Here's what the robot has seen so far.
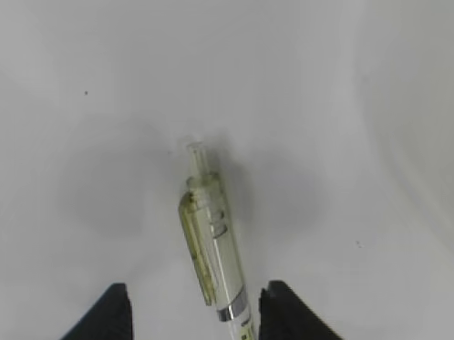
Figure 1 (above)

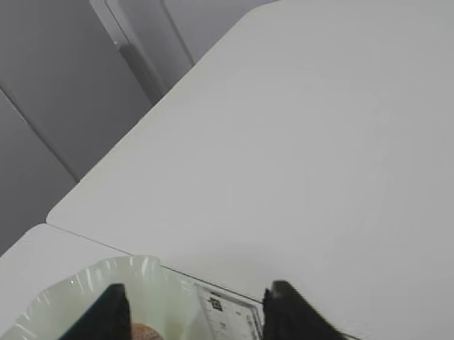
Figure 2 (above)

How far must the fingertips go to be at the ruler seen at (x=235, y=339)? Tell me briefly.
The fingertips are 53 millimetres from the ruler seen at (x=235, y=339).
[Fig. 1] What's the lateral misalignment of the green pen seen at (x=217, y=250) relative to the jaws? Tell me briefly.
Best guess: 8 millimetres right.
